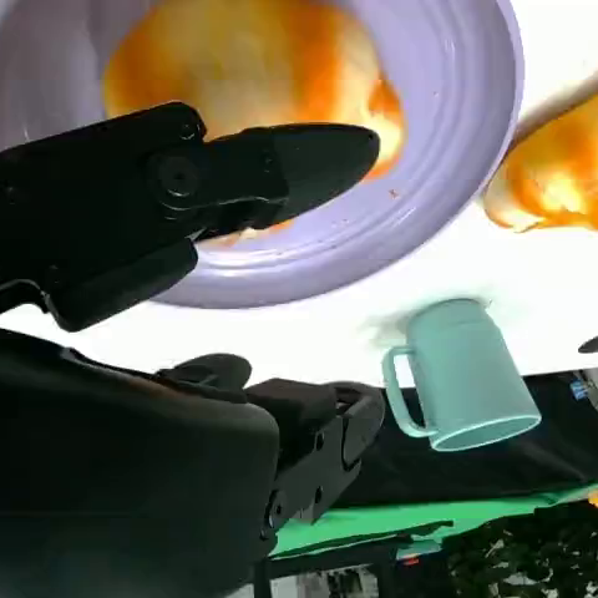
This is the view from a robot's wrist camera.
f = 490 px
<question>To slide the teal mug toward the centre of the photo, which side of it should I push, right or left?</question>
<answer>Right</answer>
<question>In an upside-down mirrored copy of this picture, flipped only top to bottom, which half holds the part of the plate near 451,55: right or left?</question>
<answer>Right</answer>
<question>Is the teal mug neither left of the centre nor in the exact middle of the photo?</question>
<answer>Yes</answer>
